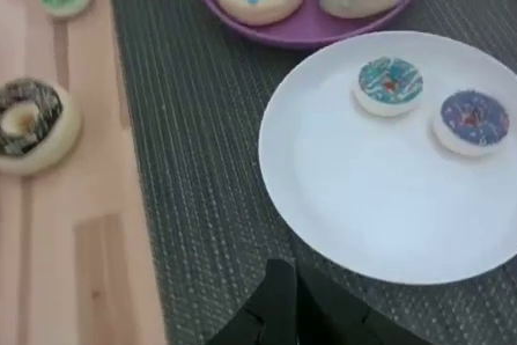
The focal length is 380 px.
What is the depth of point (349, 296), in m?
0.081
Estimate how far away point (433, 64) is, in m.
0.290
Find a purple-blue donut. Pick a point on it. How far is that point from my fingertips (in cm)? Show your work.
Where the fingertips would meet: pixel (294, 278), depth ≈ 10.9 cm
Purple-blue donut: pixel (473, 114), depth ≈ 26.0 cm
Forward = object depth - fingertip depth = 26.0 - 10.9 = 15.1 cm
Right of the fingertips ≈ 13.9 cm
Down from the fingertips ≈ -8.8 cm
Total distance = √(forward² + right² + down²) = √(15.1² + 13.9² + (-8.8)²) = 22.3 cm
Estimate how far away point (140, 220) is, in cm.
28.3
